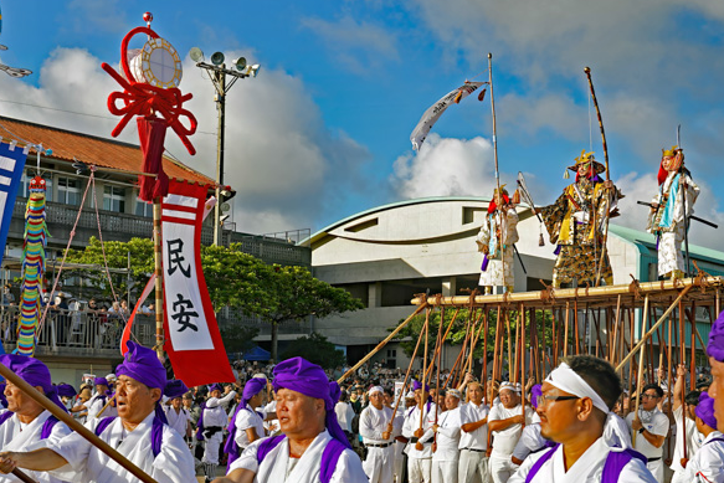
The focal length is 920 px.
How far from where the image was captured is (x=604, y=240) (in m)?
12.8

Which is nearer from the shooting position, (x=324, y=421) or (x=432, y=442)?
(x=324, y=421)

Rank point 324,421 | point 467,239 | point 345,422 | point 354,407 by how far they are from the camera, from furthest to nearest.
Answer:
point 467,239 > point 354,407 > point 345,422 > point 324,421

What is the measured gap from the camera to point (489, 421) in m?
12.4

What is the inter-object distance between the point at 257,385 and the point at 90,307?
1585 centimetres

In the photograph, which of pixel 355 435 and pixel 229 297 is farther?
pixel 229 297

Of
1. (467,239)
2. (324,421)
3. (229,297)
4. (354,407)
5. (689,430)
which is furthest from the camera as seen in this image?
(467,239)

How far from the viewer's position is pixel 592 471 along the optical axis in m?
3.46

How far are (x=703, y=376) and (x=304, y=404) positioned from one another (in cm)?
839

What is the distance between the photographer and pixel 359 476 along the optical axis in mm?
4043

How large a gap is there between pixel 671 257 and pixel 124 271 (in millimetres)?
18689

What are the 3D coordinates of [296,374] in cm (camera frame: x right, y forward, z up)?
(-30, 419, -61)

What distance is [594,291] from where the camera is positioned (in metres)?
11.4

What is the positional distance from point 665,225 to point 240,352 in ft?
77.2

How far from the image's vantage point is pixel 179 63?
33.6 ft

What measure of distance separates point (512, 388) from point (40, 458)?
27.5 feet

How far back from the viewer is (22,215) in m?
31.4

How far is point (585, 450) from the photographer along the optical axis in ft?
11.6

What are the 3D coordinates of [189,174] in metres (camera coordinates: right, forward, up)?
(-6.45, 34.68, 2.50)

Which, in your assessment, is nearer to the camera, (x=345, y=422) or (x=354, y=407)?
(x=345, y=422)

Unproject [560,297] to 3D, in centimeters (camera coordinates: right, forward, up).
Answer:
(258, 1180, -73)

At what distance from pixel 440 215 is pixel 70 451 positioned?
3636 cm

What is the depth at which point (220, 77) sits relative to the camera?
32357 millimetres
